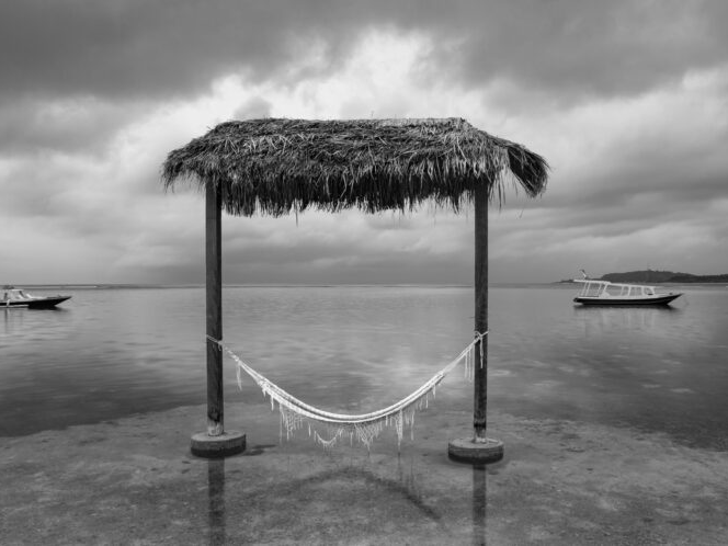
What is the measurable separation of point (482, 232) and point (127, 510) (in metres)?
4.22

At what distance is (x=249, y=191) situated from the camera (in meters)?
6.49

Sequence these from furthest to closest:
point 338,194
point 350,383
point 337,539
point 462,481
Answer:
point 350,383, point 338,194, point 462,481, point 337,539

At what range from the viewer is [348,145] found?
6106 mm

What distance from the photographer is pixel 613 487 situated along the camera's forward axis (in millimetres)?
5405

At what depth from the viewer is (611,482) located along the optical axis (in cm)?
553

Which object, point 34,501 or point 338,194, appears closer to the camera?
point 34,501

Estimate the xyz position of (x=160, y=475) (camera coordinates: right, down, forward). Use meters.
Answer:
(-2.01, 1.99, 5.64)

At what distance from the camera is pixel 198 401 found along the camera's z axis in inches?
393

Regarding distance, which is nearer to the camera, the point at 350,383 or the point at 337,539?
the point at 337,539

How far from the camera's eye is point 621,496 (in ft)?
17.0

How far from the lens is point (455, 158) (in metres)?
5.82

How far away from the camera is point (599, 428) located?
796 cm

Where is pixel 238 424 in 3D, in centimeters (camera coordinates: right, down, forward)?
(-174, 209, 793)

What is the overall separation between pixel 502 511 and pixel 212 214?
4.09 meters

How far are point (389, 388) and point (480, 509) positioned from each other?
265 inches

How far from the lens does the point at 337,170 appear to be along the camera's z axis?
6.02m

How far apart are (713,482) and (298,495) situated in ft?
12.9

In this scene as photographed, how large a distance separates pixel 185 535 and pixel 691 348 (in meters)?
19.8

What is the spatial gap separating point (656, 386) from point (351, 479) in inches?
349

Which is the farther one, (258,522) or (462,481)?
(462,481)

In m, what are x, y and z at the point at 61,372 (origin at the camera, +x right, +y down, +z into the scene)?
(-7.39, 2.42, 13.94)

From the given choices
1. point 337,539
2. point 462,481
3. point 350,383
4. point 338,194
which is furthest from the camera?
point 350,383
